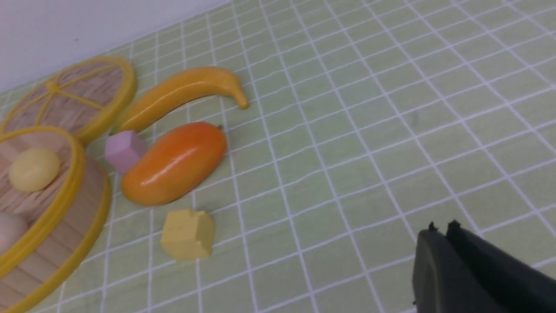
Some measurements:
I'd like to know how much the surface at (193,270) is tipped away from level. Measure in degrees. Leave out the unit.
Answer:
0
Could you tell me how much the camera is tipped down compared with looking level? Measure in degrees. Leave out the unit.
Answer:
46
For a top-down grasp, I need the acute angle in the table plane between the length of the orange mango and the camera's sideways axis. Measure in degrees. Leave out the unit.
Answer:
38
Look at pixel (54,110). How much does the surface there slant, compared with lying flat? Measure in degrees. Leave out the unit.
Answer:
8
